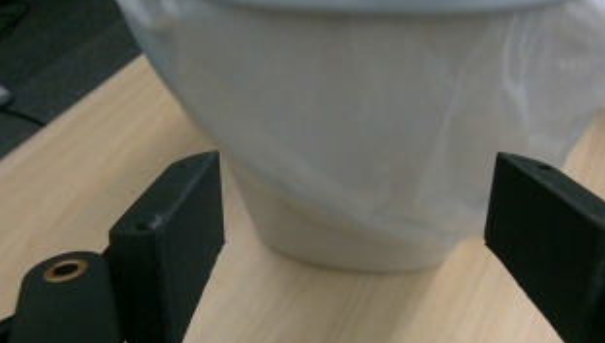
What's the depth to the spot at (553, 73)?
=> Roughly 0.151 meters.
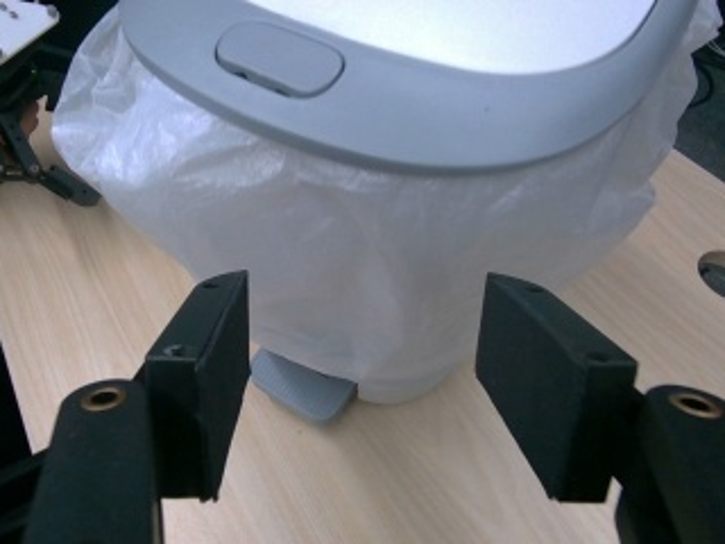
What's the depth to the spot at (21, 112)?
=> Roughly 0.351 meters.
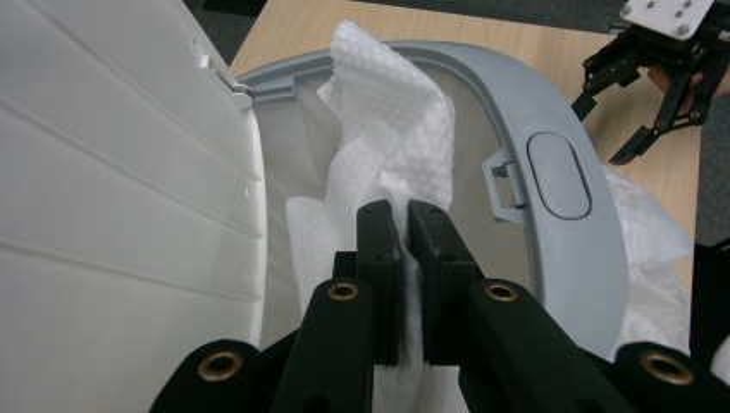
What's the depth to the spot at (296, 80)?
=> Roughly 0.208 meters.
